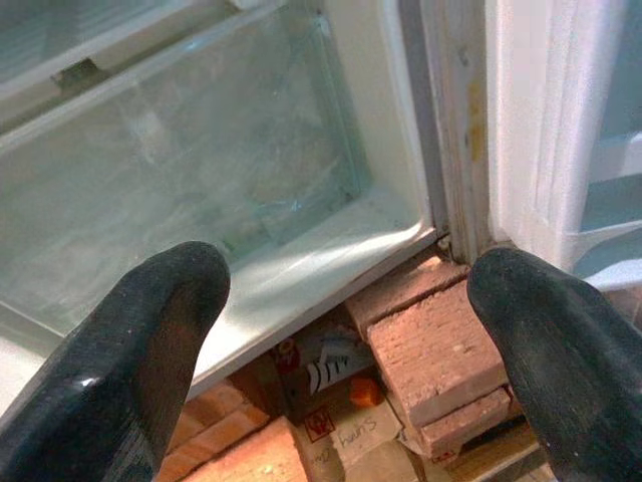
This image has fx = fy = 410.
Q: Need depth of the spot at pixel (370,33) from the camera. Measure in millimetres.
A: It's 305 mm away.
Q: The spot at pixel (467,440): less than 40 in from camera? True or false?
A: true
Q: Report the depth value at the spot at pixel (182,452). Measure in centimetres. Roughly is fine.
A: I'd say 47 cm.
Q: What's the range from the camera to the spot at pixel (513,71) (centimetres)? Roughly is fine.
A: About 23 cm from the camera.
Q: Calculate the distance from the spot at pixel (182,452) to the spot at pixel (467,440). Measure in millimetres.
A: My estimate is 321 mm.
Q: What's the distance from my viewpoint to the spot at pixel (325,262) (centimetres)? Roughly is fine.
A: Approximately 43 cm.
